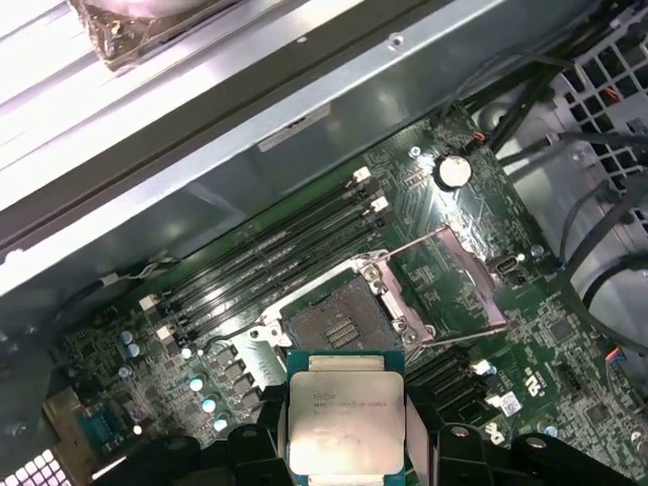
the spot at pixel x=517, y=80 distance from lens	28 centimetres.
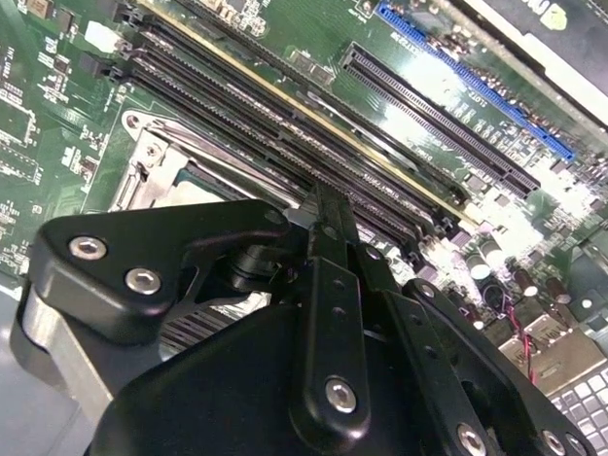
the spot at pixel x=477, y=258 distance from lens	18 centimetres.
